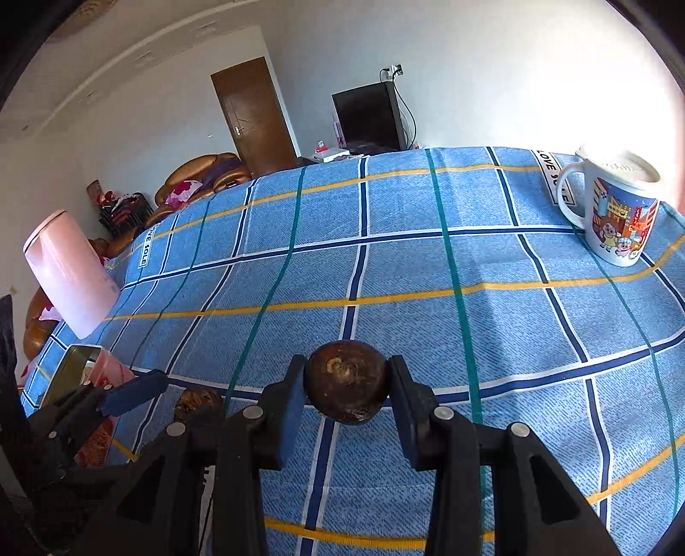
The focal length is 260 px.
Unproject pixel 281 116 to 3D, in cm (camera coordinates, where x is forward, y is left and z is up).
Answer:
(347.2, 105.3, 290.9)

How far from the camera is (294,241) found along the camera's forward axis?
27.3 centimetres

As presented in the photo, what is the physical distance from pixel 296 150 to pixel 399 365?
15.423 ft

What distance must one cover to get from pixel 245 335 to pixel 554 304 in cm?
23.9

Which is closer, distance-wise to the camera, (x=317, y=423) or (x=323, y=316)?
(x=317, y=423)

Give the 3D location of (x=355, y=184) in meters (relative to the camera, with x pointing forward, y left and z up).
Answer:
(0.276, -0.011, 0.123)

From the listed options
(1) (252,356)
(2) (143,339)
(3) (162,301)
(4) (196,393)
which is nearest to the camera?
(4) (196,393)

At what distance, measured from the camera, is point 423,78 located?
0.99m

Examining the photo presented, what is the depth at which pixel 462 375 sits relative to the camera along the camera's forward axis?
0.13 meters

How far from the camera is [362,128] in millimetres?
1528

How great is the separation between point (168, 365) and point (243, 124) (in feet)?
14.41

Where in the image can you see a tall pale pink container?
(69, 274)

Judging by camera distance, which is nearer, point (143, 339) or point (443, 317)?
point (443, 317)

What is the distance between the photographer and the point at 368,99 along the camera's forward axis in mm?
1269

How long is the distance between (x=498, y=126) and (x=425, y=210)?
1.03 metres

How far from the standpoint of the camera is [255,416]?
2.93 inches

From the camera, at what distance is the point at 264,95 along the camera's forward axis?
3140 millimetres

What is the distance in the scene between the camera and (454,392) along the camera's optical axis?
12.7 cm
